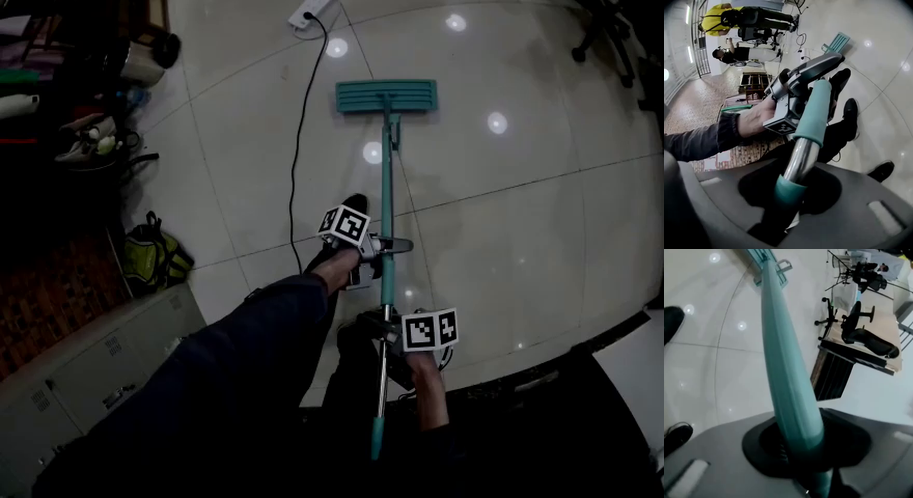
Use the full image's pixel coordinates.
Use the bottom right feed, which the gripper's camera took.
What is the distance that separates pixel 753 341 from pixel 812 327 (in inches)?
31.89

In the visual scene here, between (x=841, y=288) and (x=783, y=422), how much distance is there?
1.953m

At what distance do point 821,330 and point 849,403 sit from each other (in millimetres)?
2439

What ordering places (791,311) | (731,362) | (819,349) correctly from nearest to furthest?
(731,362), (791,311), (819,349)

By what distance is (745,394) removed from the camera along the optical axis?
564mm

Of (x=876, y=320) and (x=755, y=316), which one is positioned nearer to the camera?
(x=755, y=316)

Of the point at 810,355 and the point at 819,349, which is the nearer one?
the point at 810,355

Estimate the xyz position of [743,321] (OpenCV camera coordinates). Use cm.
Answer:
(-22.3, -24.4, 38.1)

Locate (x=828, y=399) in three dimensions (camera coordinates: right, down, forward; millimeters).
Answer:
(1039, 710, 2234)

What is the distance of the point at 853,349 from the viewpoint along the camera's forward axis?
1273 mm

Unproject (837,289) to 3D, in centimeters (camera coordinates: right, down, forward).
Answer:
(77.9, -145.8, 102.8)

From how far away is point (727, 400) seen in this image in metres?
0.476

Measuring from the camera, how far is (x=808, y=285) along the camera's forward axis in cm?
61.9

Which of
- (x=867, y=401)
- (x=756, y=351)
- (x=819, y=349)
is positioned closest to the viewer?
(x=756, y=351)

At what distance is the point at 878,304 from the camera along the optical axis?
144.2cm

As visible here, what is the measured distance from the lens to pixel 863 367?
7.046ft

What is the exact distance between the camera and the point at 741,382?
0.513 metres

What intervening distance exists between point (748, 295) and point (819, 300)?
0.977 metres

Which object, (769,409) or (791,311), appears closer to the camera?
(791,311)

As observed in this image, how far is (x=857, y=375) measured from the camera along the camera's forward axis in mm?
2257

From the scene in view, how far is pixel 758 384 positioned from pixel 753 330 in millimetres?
354

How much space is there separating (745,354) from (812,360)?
126.5cm

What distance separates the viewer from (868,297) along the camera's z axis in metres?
1.567
